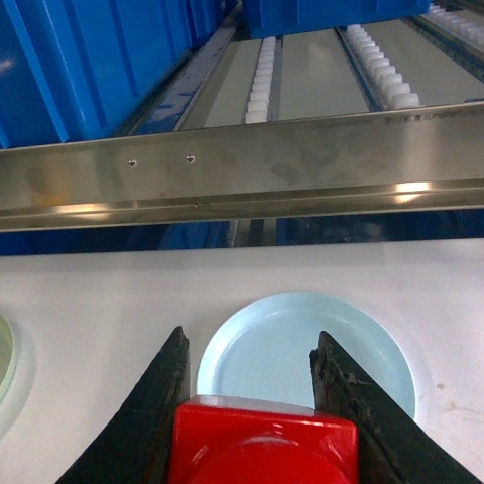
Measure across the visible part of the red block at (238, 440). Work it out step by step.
Actual span ≈ 3.3 cm
Endpoints: (172, 440), (357, 440)
Span in pixels = 357 - 172 = 185 px
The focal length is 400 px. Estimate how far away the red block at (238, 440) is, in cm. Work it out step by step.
Depth = focal length × actual span / span in pixels = 400 × 3.3 / 185 = 7.1 cm
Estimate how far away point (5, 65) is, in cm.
34.1
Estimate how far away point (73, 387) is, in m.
0.404
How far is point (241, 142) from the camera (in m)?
0.358
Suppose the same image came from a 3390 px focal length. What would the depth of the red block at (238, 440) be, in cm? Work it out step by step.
Depth = focal length × actual span / span in pixels = 3390 × 3.3 / 185 = 60.5 cm
